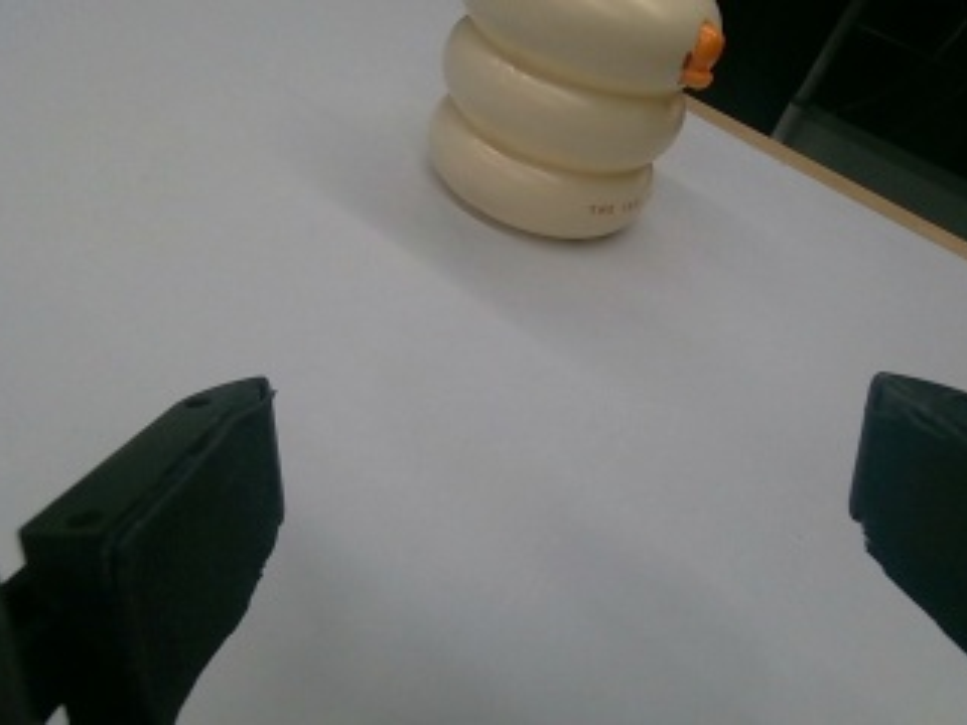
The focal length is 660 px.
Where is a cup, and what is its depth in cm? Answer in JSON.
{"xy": [566, 128], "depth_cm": 24.2}
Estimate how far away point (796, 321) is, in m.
0.293
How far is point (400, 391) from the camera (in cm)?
19.9
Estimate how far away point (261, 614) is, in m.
0.142
